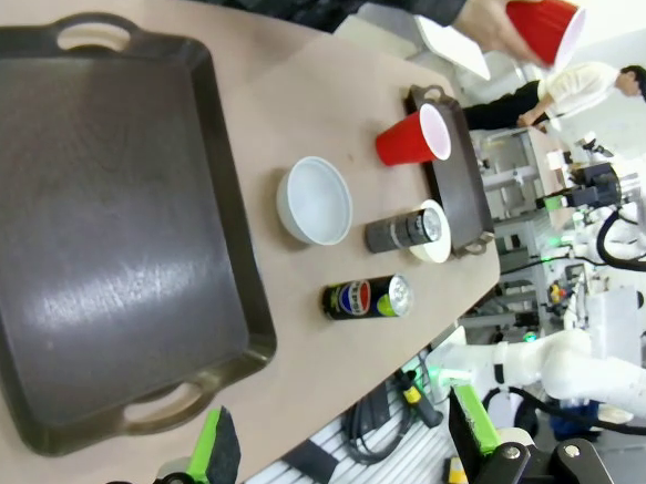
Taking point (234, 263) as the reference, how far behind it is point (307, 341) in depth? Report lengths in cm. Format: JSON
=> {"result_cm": 6.6}
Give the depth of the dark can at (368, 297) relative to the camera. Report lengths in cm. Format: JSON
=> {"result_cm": 47.8}
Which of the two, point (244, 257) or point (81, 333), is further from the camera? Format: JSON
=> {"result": "point (244, 257)"}
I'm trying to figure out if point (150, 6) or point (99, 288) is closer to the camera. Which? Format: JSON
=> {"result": "point (99, 288)"}
